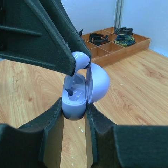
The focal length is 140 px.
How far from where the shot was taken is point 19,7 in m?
0.101

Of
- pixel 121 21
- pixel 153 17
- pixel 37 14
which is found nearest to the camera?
pixel 37 14

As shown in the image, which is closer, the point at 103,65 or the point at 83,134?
the point at 83,134

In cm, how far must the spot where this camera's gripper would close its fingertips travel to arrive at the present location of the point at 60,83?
34.5

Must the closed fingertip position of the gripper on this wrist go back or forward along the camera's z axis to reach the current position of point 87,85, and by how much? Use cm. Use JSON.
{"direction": "back", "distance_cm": 3.1}

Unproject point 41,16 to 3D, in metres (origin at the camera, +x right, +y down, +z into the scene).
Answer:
(-0.030, -0.048, 0.094)

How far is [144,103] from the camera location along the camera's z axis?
1.306 ft

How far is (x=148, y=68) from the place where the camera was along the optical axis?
54.2 cm

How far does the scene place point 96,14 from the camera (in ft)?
2.520

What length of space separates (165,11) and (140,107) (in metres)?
0.456

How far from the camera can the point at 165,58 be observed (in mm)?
597

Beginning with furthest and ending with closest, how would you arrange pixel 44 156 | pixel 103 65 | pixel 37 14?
pixel 103 65 → pixel 37 14 → pixel 44 156

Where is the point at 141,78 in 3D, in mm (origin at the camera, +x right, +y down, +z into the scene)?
(206, -21, 493)

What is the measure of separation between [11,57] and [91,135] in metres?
0.089

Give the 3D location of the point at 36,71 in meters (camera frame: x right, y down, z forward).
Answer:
(-0.194, -0.051, 0.551)

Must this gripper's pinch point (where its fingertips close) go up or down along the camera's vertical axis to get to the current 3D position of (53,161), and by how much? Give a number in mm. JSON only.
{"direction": "down", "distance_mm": 29}

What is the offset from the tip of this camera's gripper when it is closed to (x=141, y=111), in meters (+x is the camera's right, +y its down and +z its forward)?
(0.167, 0.056, 0.226)

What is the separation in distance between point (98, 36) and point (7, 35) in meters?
0.588

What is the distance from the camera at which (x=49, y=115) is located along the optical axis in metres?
0.095

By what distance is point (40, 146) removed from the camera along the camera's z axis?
5.5 centimetres

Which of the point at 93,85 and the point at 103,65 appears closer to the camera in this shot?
the point at 93,85

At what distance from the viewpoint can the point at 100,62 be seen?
1.756 feet

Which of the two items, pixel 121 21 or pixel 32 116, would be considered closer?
pixel 32 116

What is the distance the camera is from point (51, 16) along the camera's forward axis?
0.112 meters

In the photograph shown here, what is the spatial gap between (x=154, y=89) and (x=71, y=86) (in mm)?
408

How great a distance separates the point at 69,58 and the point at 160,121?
34.5 cm

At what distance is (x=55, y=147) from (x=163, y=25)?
0.698 m
